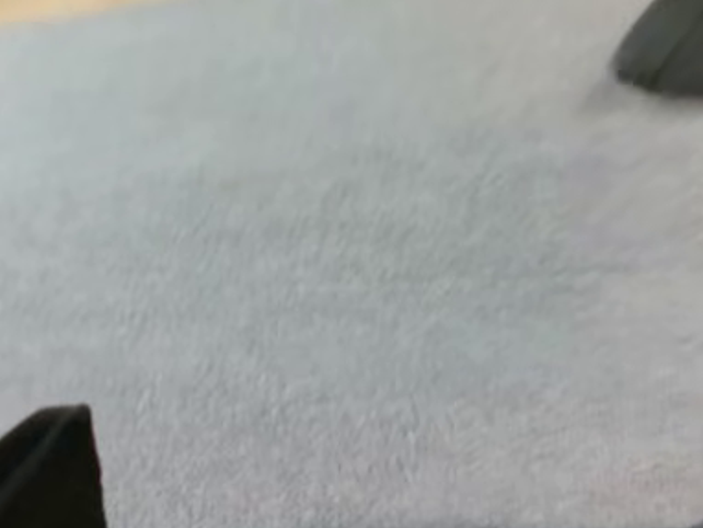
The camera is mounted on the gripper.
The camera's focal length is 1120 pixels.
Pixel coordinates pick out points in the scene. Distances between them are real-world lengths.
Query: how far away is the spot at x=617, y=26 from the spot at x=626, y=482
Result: The distance from the spot at x=626, y=482 to the spot at x=617, y=26 is 205 millimetres.
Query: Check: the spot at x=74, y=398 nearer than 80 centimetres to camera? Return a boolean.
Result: true
